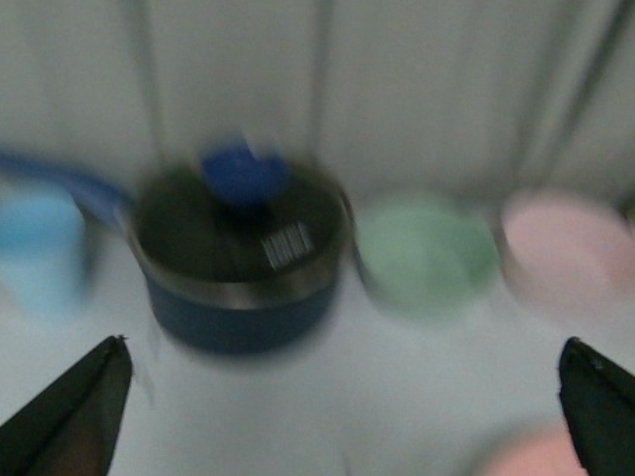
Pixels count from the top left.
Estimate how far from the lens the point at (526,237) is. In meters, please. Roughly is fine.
about 0.54 meters
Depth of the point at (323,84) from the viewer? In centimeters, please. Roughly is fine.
about 43 centimeters
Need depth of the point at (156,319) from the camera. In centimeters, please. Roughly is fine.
about 45 centimeters
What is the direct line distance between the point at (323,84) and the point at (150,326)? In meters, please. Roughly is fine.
about 0.24 meters
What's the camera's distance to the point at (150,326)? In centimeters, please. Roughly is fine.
about 45 centimeters
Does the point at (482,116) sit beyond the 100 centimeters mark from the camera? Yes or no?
no
